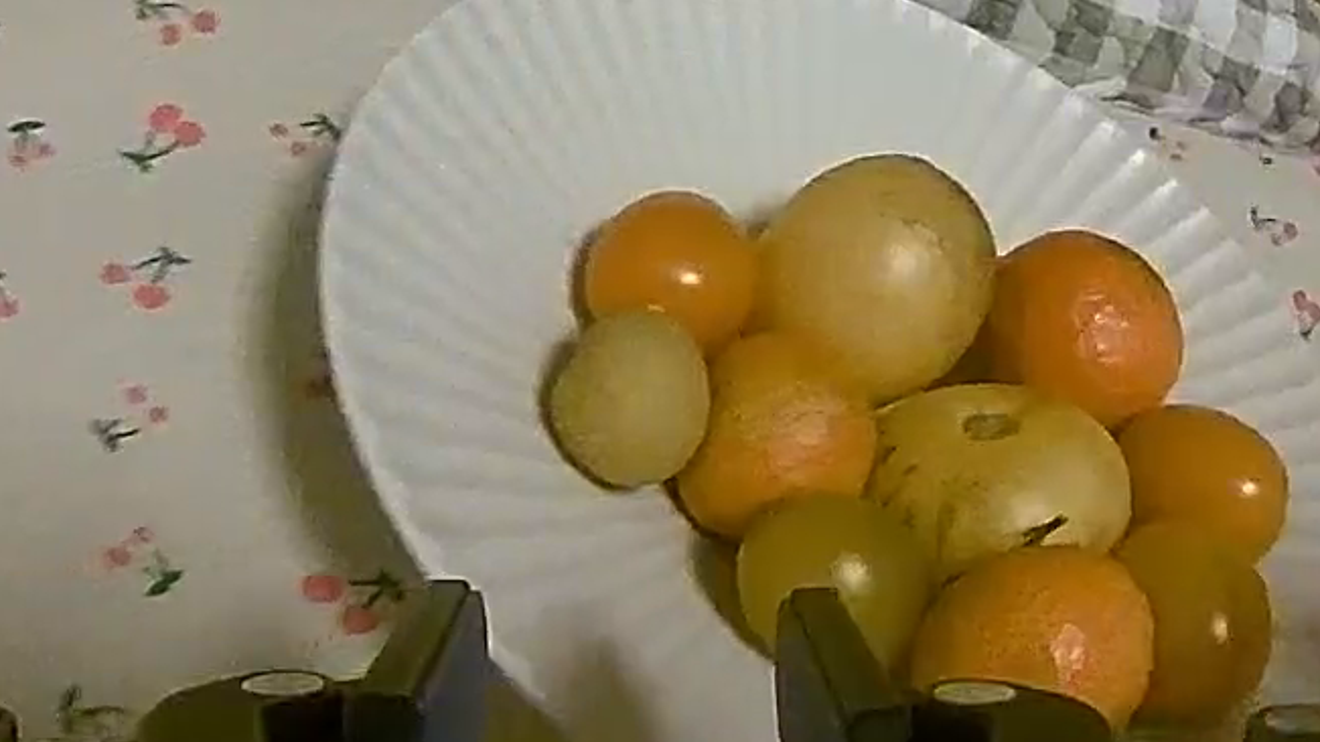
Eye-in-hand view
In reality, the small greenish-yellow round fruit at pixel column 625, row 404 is 26 millimeters wide.
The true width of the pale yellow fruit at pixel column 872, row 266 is 43 millimeters.
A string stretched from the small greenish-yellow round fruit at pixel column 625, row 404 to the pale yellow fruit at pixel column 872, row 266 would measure 57 millimeters.
